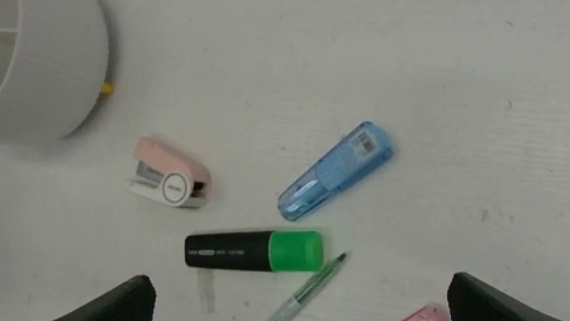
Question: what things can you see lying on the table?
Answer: a mini stapler, a highlighter, a thin pen, a blue plastic item, a pink thing at the bottom edge and a big white object

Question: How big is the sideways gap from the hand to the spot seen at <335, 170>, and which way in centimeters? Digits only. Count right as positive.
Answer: 1.9

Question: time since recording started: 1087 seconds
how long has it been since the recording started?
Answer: it's been 1087 seconds since the recording started.

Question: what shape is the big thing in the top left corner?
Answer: it's round, like a cylinder.

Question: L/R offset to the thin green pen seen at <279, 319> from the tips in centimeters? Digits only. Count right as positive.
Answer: -1.7

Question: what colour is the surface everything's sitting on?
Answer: off-white

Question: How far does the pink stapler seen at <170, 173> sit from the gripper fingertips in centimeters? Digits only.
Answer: 22.6

